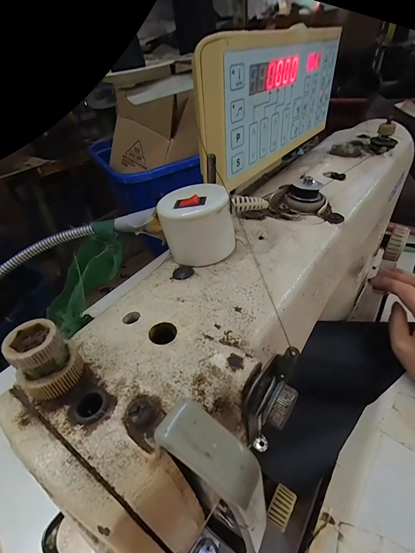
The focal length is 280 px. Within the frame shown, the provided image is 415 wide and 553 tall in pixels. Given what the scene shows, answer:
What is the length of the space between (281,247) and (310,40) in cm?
18.7

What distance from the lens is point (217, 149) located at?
180 mm

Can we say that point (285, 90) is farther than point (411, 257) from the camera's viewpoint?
No

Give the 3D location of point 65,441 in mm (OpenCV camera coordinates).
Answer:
(-43, 50, 85)

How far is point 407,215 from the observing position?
65.5 centimetres

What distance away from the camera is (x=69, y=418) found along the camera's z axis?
90 millimetres

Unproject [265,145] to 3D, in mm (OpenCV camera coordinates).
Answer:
(45, -101, 219)

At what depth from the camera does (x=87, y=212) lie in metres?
2.221

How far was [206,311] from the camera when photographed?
124 millimetres

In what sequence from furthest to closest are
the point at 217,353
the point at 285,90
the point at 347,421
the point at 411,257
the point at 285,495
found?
the point at 411,257
the point at 347,421
the point at 285,90
the point at 285,495
the point at 217,353

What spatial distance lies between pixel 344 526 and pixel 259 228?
0.253 m

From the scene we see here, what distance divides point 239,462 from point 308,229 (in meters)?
0.142

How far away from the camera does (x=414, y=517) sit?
9.17 inches

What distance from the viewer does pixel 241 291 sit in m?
0.133

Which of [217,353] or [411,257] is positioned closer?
[217,353]

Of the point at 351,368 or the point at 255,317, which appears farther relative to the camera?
the point at 351,368

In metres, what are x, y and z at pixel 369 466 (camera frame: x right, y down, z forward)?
(0.151, 0.176, 0.263)

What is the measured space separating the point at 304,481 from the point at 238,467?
24.9 cm

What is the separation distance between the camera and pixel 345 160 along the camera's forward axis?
0.838ft

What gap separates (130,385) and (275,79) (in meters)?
0.219

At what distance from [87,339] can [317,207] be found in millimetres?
157

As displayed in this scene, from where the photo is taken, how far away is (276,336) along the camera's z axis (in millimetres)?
131

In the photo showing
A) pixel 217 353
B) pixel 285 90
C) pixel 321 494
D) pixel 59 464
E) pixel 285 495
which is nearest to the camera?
pixel 59 464
